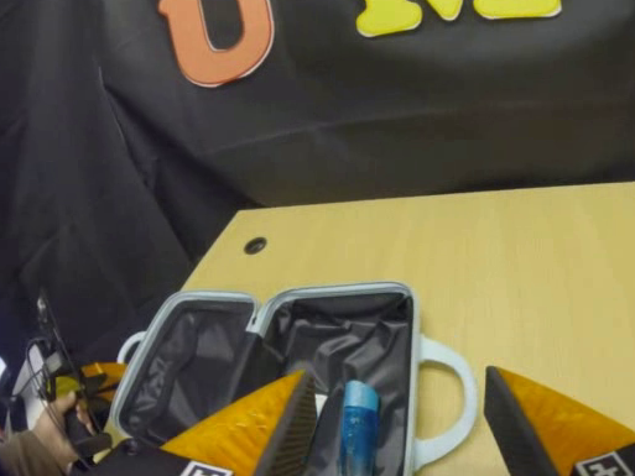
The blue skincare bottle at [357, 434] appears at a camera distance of 36 centimeters.
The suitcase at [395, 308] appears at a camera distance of 50 centimeters.
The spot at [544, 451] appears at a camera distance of 8 centimeters.
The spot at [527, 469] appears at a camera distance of 8 centimeters.
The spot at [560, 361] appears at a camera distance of 38 centimeters.
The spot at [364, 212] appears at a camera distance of 79 centimeters.
